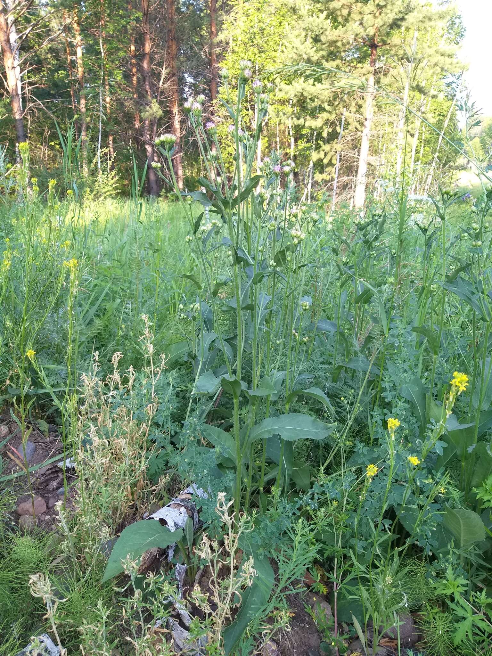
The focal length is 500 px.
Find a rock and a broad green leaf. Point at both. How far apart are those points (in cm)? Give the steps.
Rock: pixel (404, 631), depth ≈ 103.0 cm
Broad green leaf: pixel (291, 428), depth ≈ 103.3 cm
Difference across the image ≈ 47.6 cm
Depth difference = 103.3 − 103.0 = 0.3 cm
Straight-line distance = √(difference across the image² + depth difference²) = √(47.6² + 0.3²) = 47.6 cm
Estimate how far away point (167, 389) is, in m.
1.299
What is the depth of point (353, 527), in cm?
110.7
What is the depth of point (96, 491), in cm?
106.3
